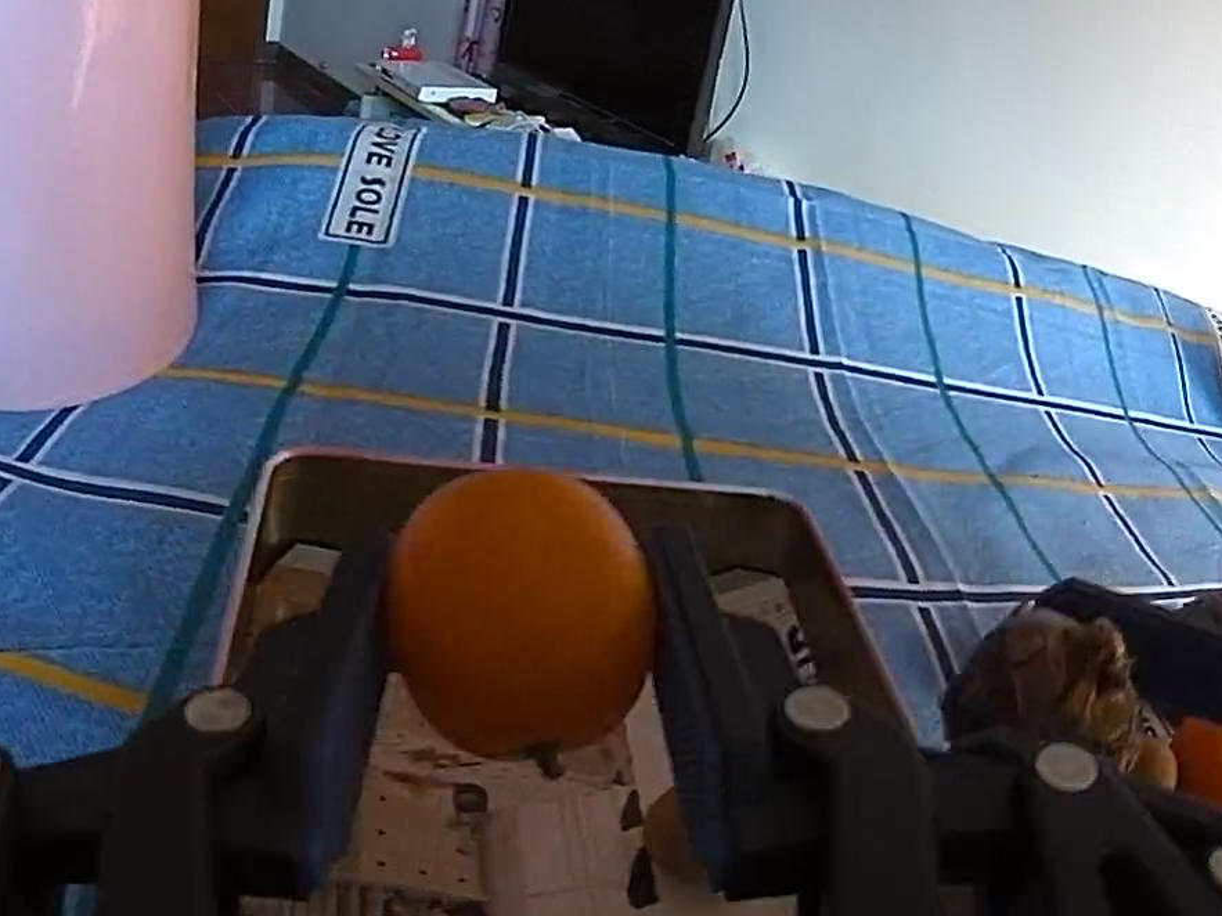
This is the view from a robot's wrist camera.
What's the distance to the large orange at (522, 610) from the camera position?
Roughly 0.094 m from the viewpoint.
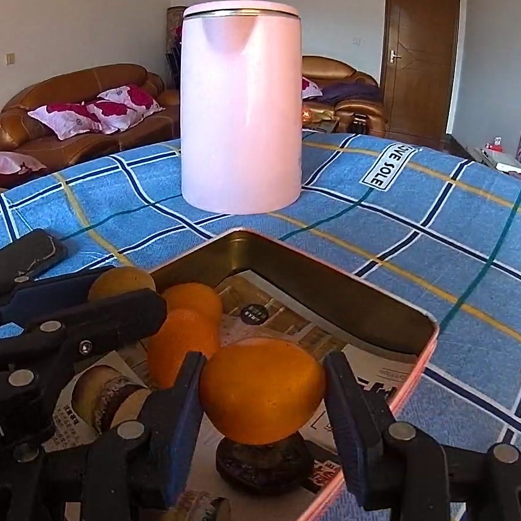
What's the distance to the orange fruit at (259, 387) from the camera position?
Roughly 0.097 m from the viewpoint.
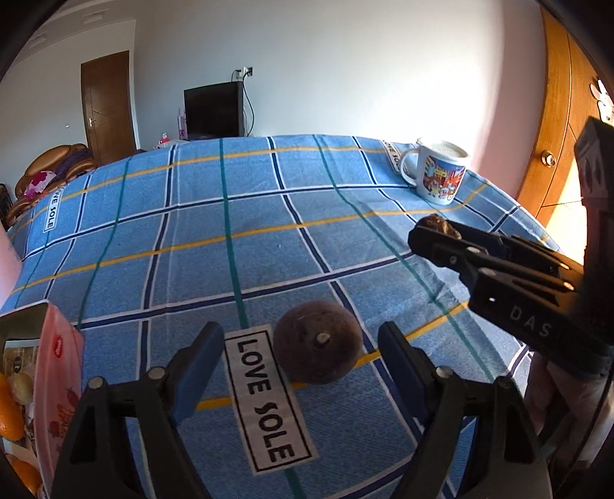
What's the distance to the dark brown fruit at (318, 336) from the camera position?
Roughly 0.108 m from the viewpoint.
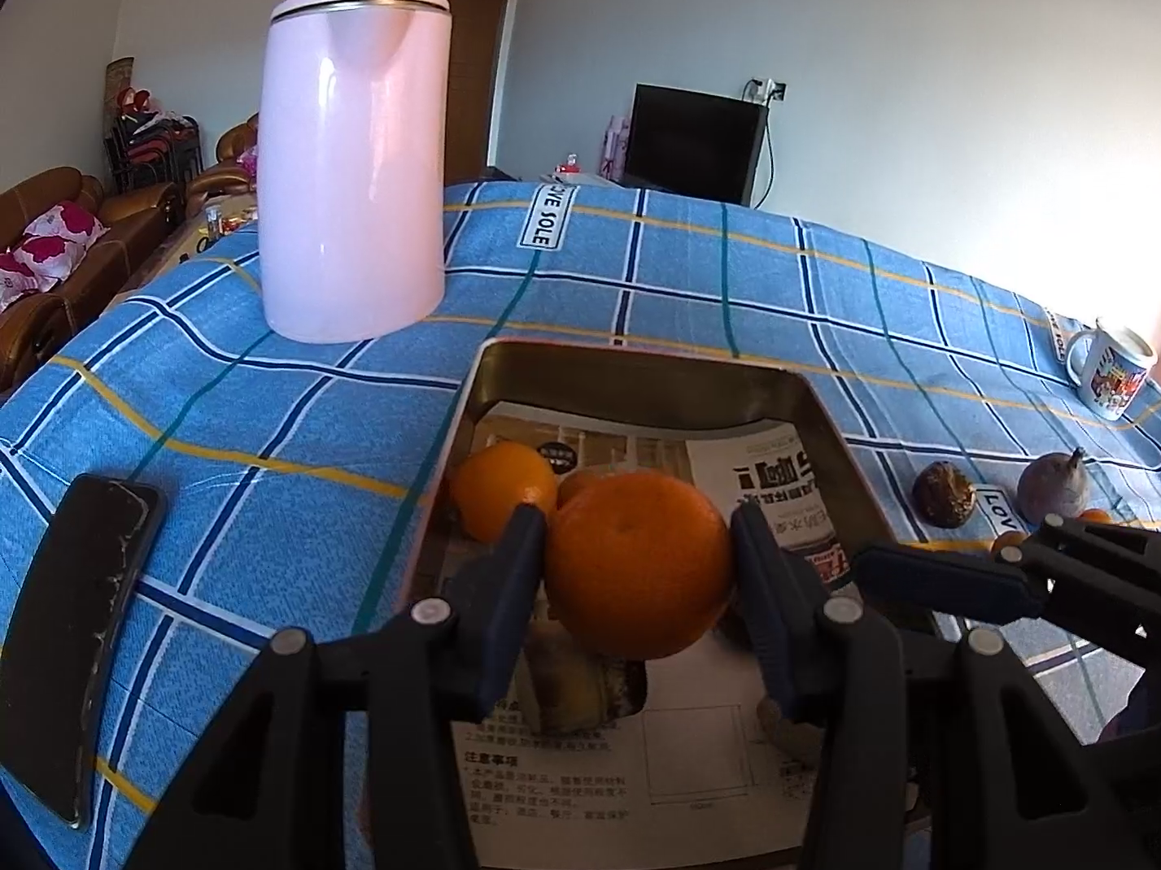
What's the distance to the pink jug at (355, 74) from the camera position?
Roughly 0.191 m from the viewpoint.
